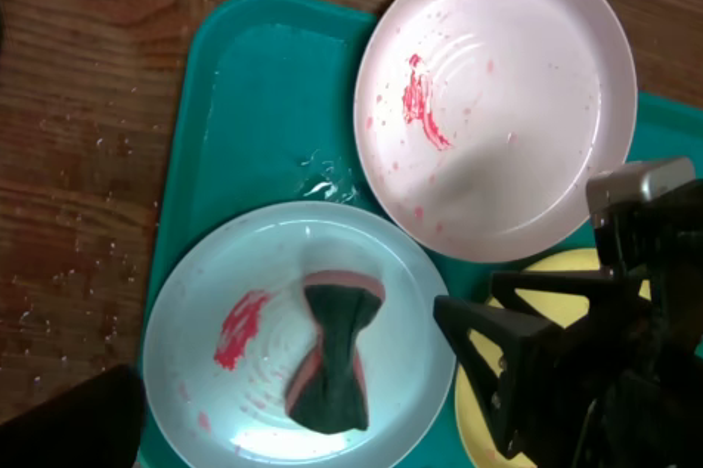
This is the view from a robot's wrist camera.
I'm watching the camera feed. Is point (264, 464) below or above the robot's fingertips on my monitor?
Point (264, 464) appears below the robot's fingertips in the picture.
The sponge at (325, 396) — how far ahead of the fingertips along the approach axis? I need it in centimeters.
13.6 centimeters more.
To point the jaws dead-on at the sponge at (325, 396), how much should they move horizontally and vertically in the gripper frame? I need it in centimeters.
Shift 3.0 centimeters left and 14.3 centimeters down.
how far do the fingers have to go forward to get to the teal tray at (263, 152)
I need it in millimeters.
Something like 207 millimeters.
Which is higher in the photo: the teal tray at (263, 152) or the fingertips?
In the photo, the teal tray at (263, 152) appears higher than the fingertips.
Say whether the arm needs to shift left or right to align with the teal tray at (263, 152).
Left, I think.
